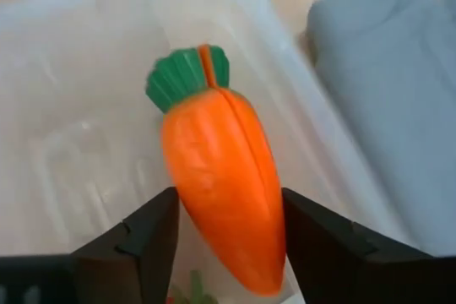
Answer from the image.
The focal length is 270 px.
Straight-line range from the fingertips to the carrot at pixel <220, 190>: 2.1 cm.
